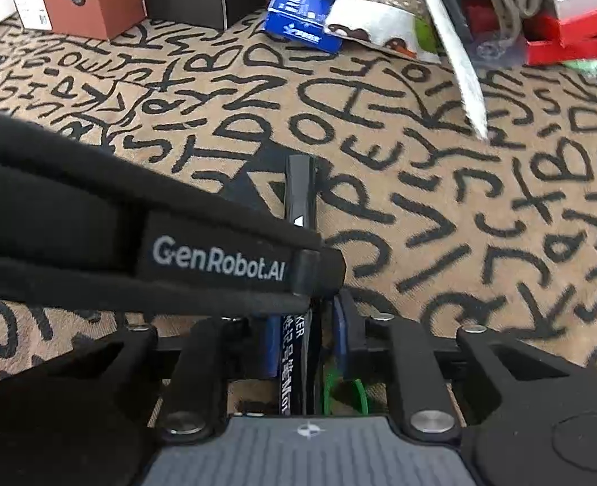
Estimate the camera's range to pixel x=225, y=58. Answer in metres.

0.29 metres.

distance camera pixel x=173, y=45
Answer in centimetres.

Estimated at 32 centimetres.

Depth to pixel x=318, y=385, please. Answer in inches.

5 inches.

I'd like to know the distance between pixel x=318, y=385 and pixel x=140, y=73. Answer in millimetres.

My estimate is 276 millimetres.

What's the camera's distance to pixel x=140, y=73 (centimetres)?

Maybe 29 centimetres.

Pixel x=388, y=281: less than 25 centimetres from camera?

yes

